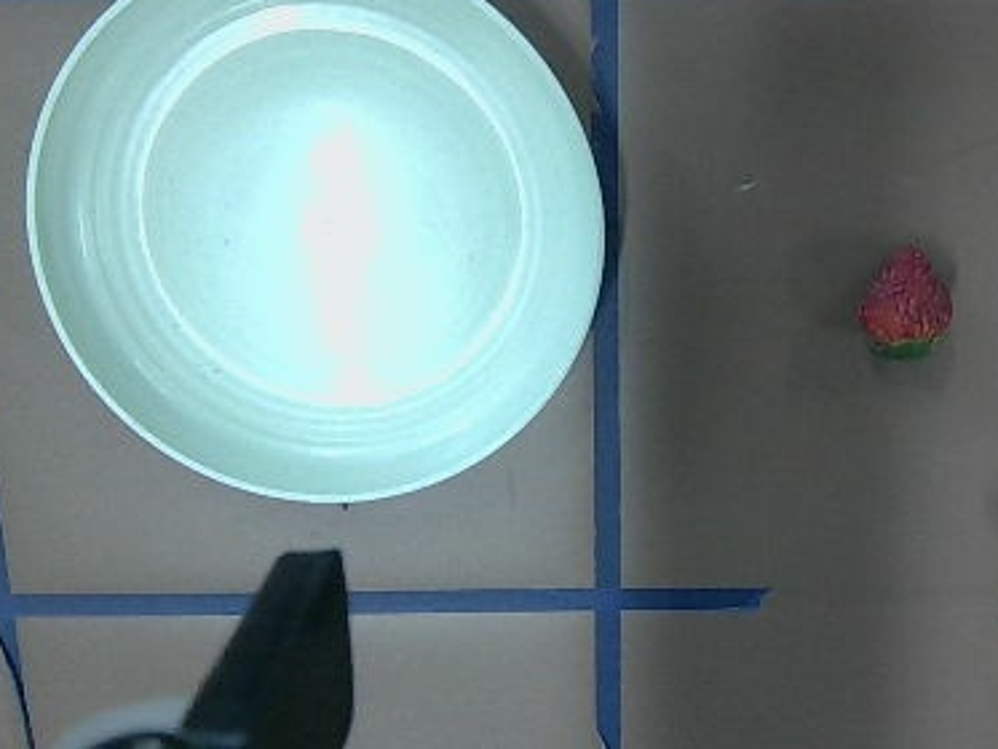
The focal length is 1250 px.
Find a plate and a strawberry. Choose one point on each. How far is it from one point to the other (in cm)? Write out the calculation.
Plate: pixel (317, 209), depth ≈ 44.7 cm
Strawberry: pixel (905, 311), depth ≈ 43.7 cm
Gap in the image plane ≈ 21.1 cm
Depth gap = 44.7 − 43.7 = 1.0 cm
Distance = √(gap in the image plane² + depth gap²) = √(21.1² + 1.0²) = 21.1 cm
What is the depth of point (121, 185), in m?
0.44
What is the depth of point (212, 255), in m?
0.45
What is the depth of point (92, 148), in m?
0.43
